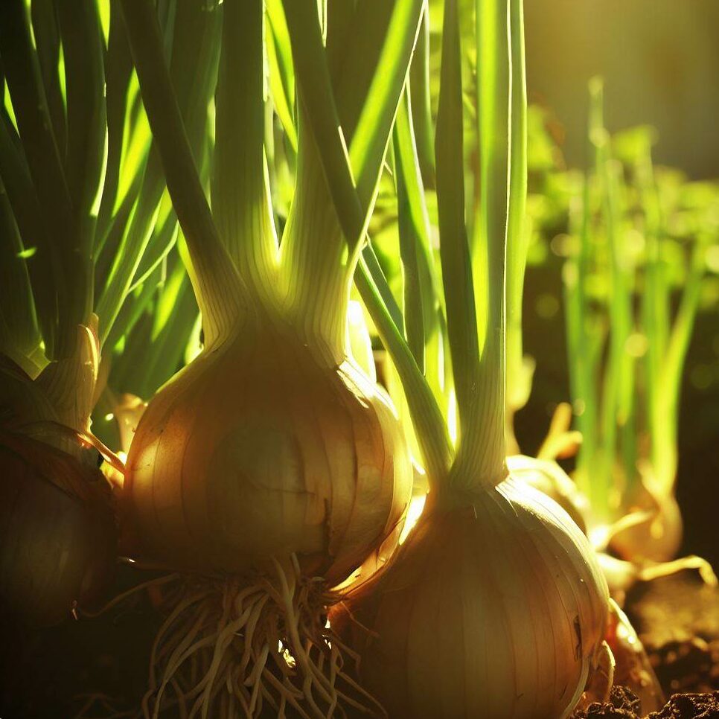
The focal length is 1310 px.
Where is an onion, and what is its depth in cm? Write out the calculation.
Pixel: (268, 462)
Edges: (129, 469), (406, 458)
Size in pixels = sqrt((406 - 129)^2 + (469 - 458)^2) = 277 px
Physical size ≈ 8.1 cm
Distance = focal length * physical size / size in pixels = 1310 * 8.1 / 277 = 38.3 cm
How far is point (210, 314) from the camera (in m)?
0.413
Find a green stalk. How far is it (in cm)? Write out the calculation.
Pixel: (613, 310)
Edges: (595, 78), (607, 516)
Size in pixels = sqrt((607 - 595)^2 + (516 - 78)^2) = 438 px
Physical size ≈ 24.3 cm
Distance = focal length * physical size / size in pixels = 1310 * 24.3 / 438 = 72.7 cm
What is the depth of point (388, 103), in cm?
40.5
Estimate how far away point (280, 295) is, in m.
0.413
